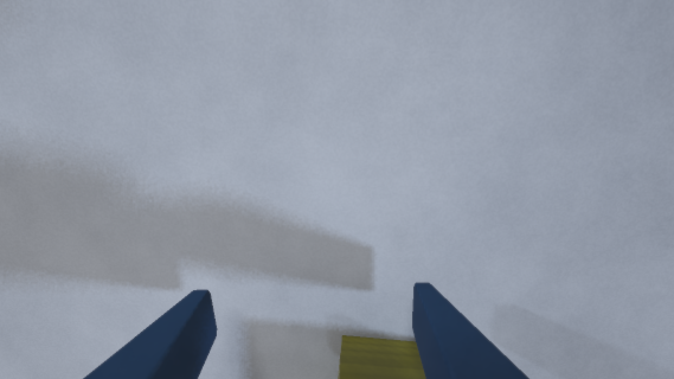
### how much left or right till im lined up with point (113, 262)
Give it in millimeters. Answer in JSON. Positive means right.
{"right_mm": -72}

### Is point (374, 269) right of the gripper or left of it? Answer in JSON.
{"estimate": "right"}

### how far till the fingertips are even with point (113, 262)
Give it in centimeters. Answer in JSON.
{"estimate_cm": 2}

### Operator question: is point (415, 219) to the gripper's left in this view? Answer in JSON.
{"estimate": false}

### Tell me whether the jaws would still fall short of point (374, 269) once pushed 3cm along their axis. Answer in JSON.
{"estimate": false}

